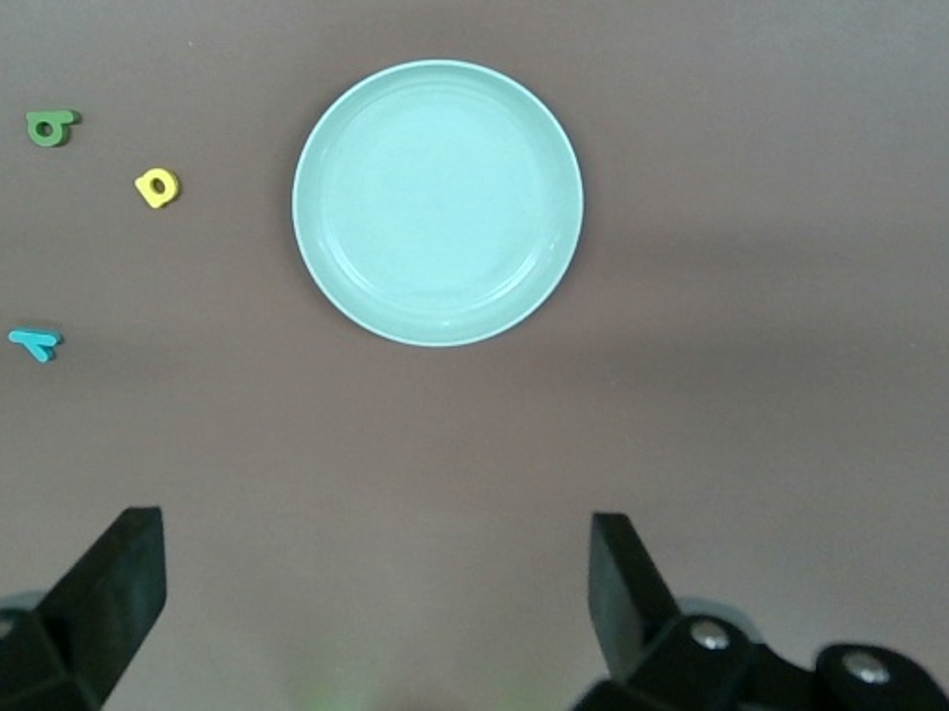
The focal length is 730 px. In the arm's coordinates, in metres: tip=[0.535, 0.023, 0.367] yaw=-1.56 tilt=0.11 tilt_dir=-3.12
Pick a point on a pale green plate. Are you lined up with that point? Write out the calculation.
Pale green plate: pixel (438, 203)
Spot straight below the gripper: (410, 231)
Gap right in the image ≈ 0.021 m
Gap up in the image ≈ 0.021 m
Image right, in the arm's axes = (cos(yaw), sin(yaw)) = (cos(-1.56), sin(-1.56)) = (0.011, -1.000)
Image up, in the arm's axes = (-sin(yaw), cos(yaw)) = (1.000, 0.011)
Move = gap right × image right + gap up × image up = 0.021 × (0.011, -1.000) + 0.021 × (1.000, 0.011) = (0.021, -0.021) m
New position = tip + move = (0.535, 0.023) + (0.021, -0.021) = (0.556, 0.002) m
Distance to move = √(0.021² + (-0.021)²) = 0.030 m
Lined up (within 0.02 m)? 0.030 ≥ 0.02, so no
